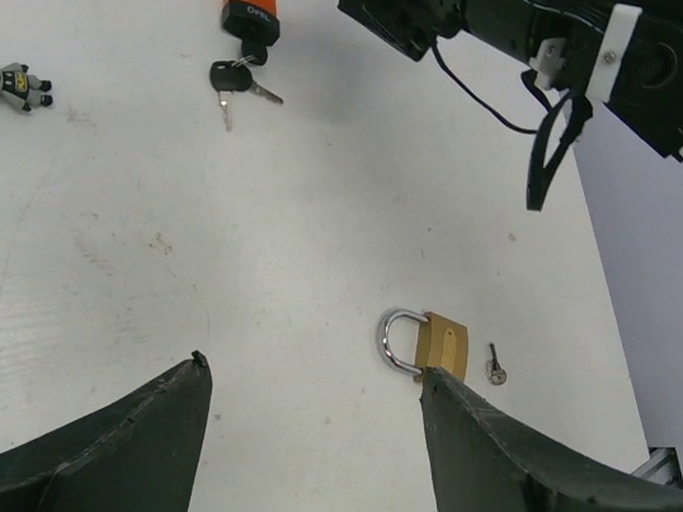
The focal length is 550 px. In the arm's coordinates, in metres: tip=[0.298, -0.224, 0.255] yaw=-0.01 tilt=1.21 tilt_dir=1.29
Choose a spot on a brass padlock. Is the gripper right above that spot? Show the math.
Brass padlock: at (441, 333)
Going straight down, the gripper lands at: (95, 411)
Error right in the picture ≈ 0.288 m
Error up in the picture ≈ 0.083 m
Picture right, in the arm's axes = (cos(yaw), sin(yaw)) = (cos(-0.01), sin(-0.01)) = (1.000, -0.010)
Picture up, in the arm's axes = (-sin(yaw), cos(yaw)) = (0.010, 1.000)
Move = error right × picture right + error up × picture up = 0.288 × (1.000, -0.010) + 0.083 × (0.010, 1.000) = (0.289, 0.080) m
New position = tip + move = (0.298, -0.224) + (0.289, 0.080) = (0.587, -0.144) m
Length of the move = √(0.289² + 0.080²) = 0.300 m
Lined up (within 0.02 m)? 0.300 ≥ 0.02, so no
